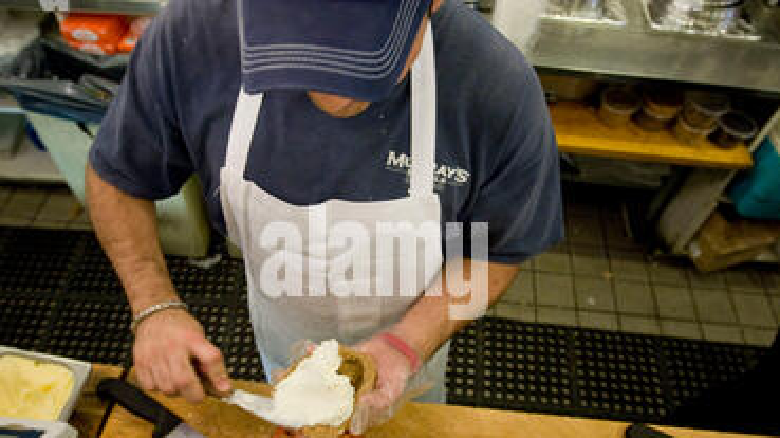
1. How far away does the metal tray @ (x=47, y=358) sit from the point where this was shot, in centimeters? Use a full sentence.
Looking through the camera, the metal tray @ (x=47, y=358) is about 87.0 centimeters away.
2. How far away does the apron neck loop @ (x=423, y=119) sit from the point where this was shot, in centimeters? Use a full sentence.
Looking through the camera, the apron neck loop @ (x=423, y=119) is about 74.6 centimeters away.
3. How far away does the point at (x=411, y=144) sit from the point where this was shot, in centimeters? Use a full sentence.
Looking through the camera, the point at (x=411, y=144) is about 76.1 centimeters away.
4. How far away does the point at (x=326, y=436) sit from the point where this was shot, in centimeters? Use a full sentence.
Looking through the camera, the point at (x=326, y=436) is about 72.9 centimeters away.
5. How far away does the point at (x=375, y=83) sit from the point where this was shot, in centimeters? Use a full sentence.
Looking through the camera, the point at (x=375, y=83) is about 62.7 centimeters away.
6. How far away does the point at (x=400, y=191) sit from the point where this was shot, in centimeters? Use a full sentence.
Looking through the camera, the point at (x=400, y=191) is about 79.2 centimeters away.
